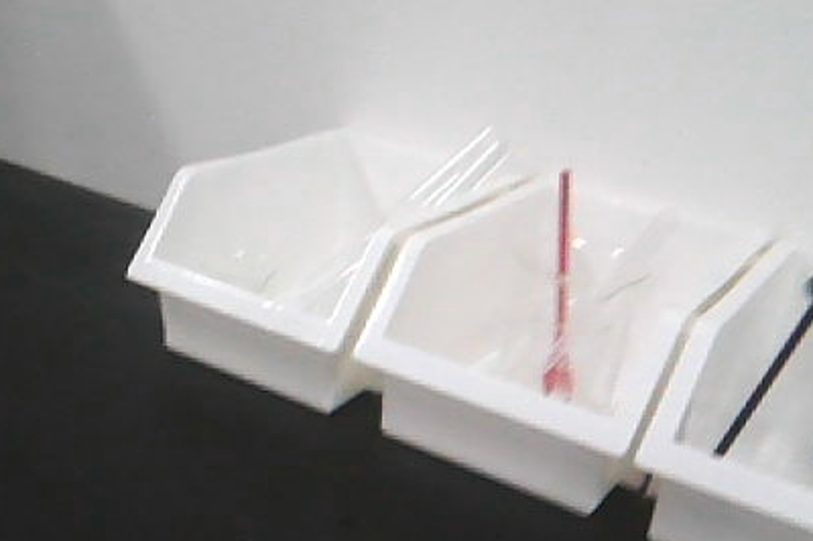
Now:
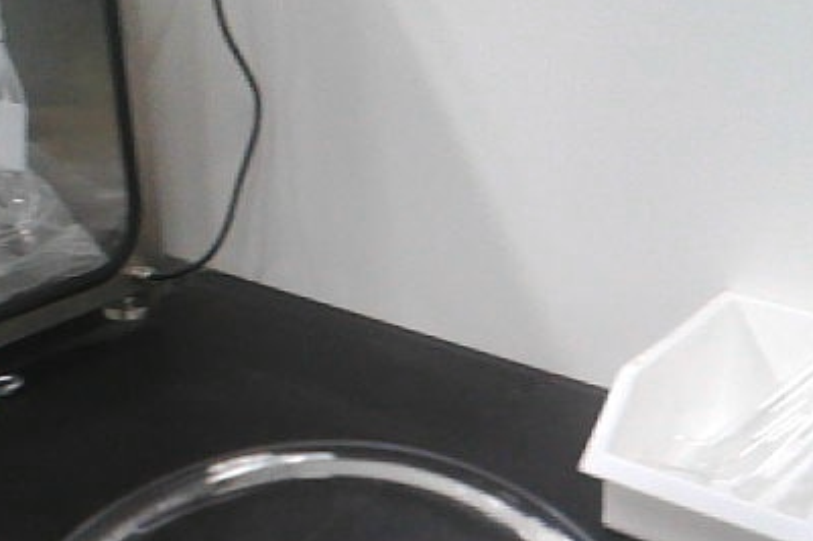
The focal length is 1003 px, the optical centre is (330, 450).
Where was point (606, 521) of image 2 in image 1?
[168, 344]
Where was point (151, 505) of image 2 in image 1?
moved
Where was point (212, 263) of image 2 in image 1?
out of view
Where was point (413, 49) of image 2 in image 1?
out of view
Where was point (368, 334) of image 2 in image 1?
[4, 178]
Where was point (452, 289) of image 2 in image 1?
[93, 131]
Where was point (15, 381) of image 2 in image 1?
out of view
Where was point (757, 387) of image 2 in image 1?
[368, 230]
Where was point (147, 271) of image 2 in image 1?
out of view
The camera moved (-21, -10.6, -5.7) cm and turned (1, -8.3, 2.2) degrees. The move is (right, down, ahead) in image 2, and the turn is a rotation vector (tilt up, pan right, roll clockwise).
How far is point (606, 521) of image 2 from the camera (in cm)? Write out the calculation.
In image 1: (168, 344)
Lens distortion: small
Corrected for the turn = (168, 344) rotated by (-1, 8.3, -2.2) degrees = (311, 366)
Parallax in x = 311 - 606 = -295 px
Pixels from centre = 311 - 330 = -19 px
Depth = (focal length · move right - pixels from centre · move ahead) / parallax = (1003 · (-21) - (-19) · (-5.7)) / (-295) = (-21063 - 108.3) / (-295) = -21171.3 / (-295) = 71.8 cm
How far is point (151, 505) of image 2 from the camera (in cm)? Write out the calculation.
In image 1: it moved, so can't triangulate
Depth ≈ 11.2 cm
